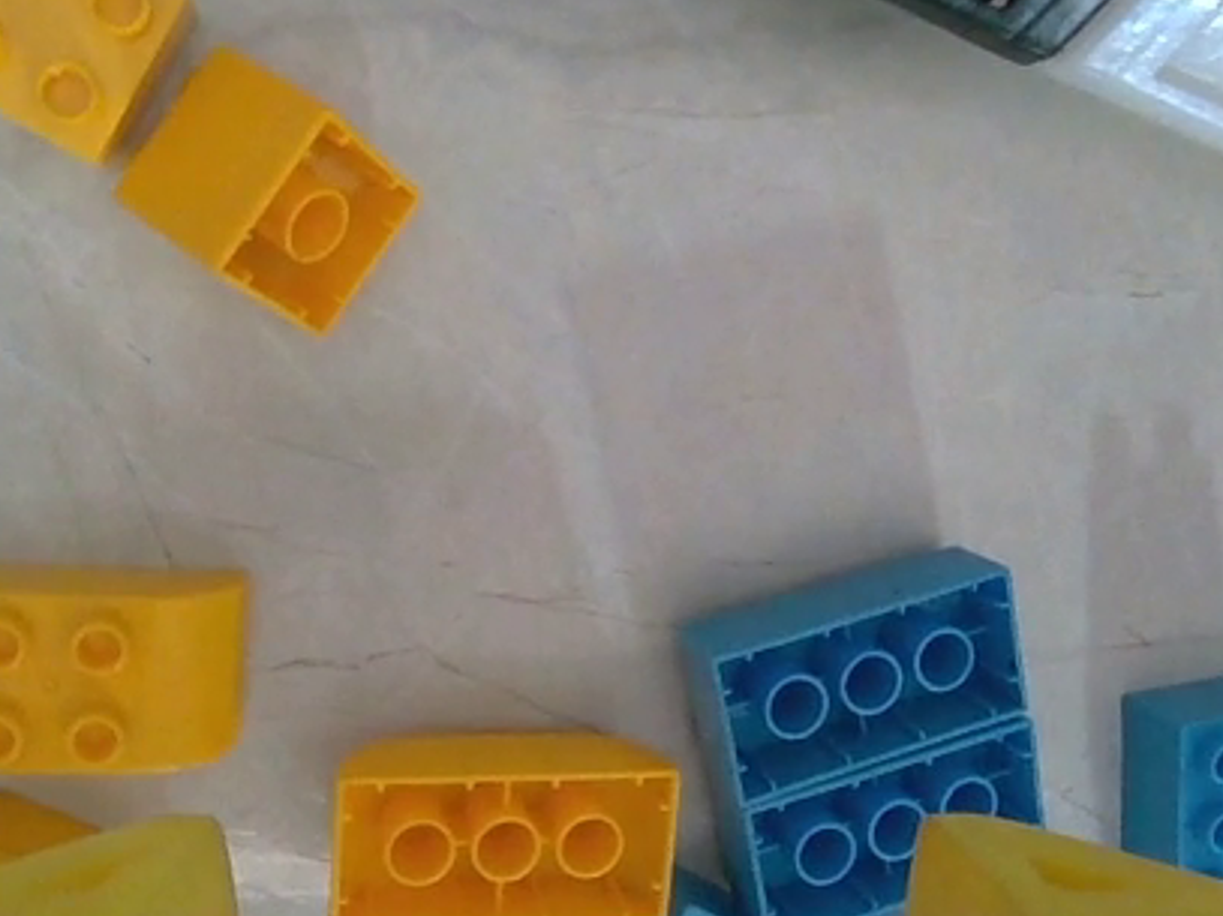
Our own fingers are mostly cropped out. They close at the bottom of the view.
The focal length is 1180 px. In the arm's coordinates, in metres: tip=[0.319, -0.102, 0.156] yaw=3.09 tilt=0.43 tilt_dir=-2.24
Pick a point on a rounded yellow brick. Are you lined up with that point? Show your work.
Rounded yellow brick: at (55, 662)
Spot straight below the gripper: (378, 543)
Gap right in the picture ≈ -0.056 m
Gap up in the picture ≈ -0.014 m
Picture right, in the arm's axes = (cos(yaw), sin(yaw)) = (cos(3.09), sin(3.09)) = (-0.999, 0.052)
Picture up, in the arm's axes = (-sin(yaw), cos(yaw)) = (-0.052, -0.999)
Move = gap right × picture right + gap up × picture up = -0.056 × (-0.999, 0.052) + (-0.014) × (-0.052, -0.999) = (0.057, 0.011) m
New position = tip + move = (0.319, -0.102) + (0.057, 0.011) = (0.376, -0.091) m
Length of the move = √(0.057² + 0.011²) = 0.058 m
Lined up (within 0.02 m)? 0.058 ≥ 0.02, so no
